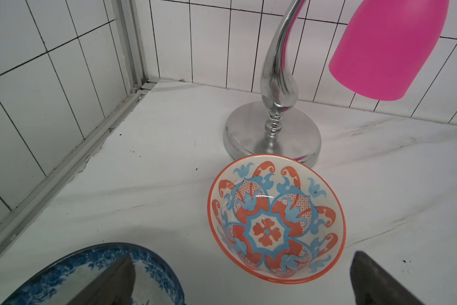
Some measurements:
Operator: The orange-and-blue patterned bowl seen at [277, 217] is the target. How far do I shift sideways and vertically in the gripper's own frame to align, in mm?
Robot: You'd move 47 millimeters to the right and 94 millimeters down.
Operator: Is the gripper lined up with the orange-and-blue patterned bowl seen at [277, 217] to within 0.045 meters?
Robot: no
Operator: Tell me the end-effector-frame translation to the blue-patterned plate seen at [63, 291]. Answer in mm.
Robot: The fingertips will meet the blue-patterned plate seen at [63, 291] after a gripper-frame move of 115 millimeters to the left, 68 millimeters down and 28 millimeters forward.
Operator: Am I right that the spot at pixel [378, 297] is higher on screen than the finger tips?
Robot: No.
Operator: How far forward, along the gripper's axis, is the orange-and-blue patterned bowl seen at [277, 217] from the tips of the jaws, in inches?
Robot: About 4.5 inches, forward only.
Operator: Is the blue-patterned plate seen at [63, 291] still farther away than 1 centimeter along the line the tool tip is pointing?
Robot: yes
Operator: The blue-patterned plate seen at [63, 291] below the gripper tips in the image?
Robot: Yes.
